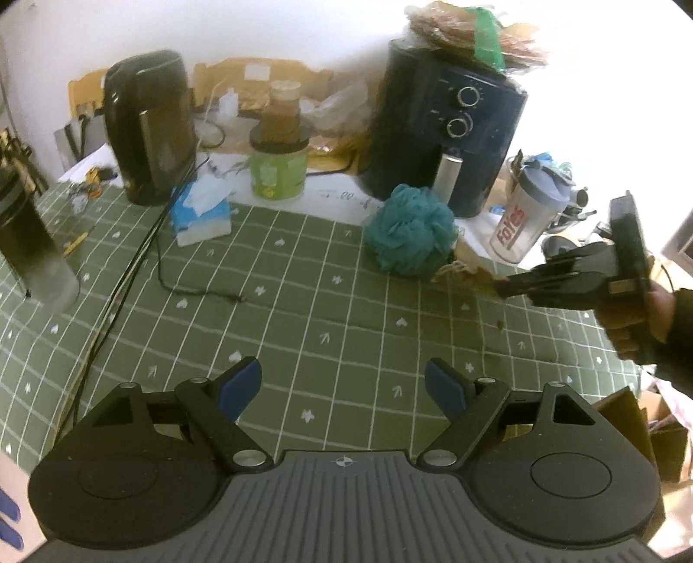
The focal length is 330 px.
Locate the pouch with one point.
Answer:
(476,275)

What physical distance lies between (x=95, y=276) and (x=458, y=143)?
0.570m

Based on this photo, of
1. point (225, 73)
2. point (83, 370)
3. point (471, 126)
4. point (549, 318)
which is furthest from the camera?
point (225, 73)

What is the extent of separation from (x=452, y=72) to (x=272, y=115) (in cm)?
25.7

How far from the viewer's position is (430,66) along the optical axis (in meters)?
0.352

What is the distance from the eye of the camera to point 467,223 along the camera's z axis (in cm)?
55.8

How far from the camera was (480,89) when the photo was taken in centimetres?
35.6

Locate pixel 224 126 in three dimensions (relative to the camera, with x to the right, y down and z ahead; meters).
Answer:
(-0.259, -0.351, 0.605)

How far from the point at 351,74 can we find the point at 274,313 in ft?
2.049

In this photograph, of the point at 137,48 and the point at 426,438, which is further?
the point at 137,48

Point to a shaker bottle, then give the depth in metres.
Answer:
(526, 216), 0.422 metres

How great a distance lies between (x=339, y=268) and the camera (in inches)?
17.45

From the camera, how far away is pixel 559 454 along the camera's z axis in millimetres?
48

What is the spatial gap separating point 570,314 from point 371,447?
1.377 ft

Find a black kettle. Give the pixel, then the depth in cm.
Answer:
(149,126), 37.3 cm

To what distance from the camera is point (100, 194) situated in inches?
18.76

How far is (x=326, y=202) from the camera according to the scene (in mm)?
530

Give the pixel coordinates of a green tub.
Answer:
(277, 173)

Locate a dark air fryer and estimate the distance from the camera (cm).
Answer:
(441, 126), 40.9 cm

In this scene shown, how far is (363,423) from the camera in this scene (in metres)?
0.317

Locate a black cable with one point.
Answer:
[130,268]

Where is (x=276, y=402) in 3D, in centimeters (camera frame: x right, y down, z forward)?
(-7.0, 12.0, 31.8)

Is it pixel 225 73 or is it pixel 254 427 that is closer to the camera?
pixel 254 427
